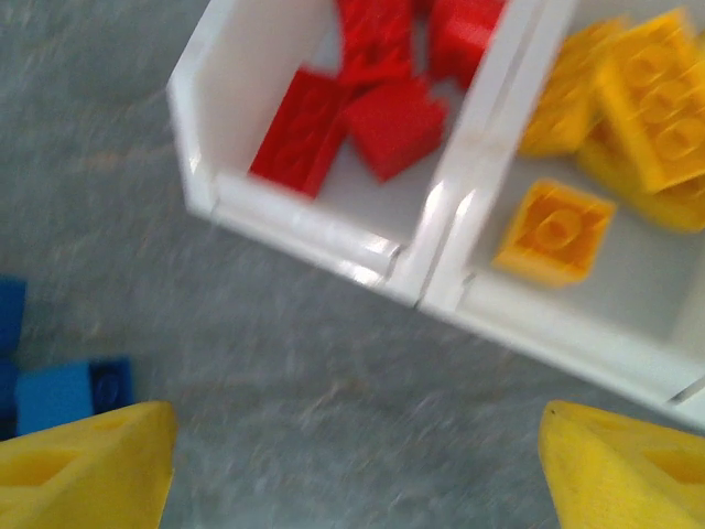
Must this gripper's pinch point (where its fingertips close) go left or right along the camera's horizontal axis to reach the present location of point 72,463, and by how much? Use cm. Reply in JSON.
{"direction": "left", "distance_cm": 4.4}

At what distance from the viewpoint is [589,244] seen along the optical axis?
16.8 cm

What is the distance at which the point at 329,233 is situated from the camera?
0.615 ft

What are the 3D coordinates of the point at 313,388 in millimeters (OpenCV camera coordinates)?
(-22, 65, 218)

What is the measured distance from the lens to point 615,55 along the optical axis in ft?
0.567

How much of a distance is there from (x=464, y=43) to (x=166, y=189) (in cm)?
17.7

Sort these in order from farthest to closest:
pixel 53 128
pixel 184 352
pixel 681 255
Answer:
pixel 53 128 > pixel 184 352 > pixel 681 255

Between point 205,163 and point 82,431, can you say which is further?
point 205,163

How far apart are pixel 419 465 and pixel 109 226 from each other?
8.47 inches

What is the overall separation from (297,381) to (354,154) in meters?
0.123

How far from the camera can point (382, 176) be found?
8.59 inches

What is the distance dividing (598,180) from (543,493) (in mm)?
150

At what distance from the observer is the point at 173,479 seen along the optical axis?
0.221m

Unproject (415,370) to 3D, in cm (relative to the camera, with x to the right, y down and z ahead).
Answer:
(2.9, 5.4, 21.3)

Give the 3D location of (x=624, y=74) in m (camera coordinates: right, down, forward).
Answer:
(0.108, -0.075, 0.172)

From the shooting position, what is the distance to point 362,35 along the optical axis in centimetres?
19.5

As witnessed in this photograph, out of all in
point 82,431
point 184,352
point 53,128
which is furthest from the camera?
point 53,128

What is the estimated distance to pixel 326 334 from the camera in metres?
0.222

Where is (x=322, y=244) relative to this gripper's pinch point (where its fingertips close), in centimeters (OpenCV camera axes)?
(-1.6, -4.3, 9.9)

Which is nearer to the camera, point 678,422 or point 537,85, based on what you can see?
point 537,85

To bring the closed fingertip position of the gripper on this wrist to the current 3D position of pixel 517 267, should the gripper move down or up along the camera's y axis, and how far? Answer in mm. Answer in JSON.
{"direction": "up", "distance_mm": 33}

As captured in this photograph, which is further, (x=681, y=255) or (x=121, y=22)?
(x=121, y=22)

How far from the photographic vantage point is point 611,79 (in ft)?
0.567

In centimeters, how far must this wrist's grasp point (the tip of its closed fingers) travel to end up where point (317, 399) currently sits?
13.0

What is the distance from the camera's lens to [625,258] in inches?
8.05

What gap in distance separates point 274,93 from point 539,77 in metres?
0.129
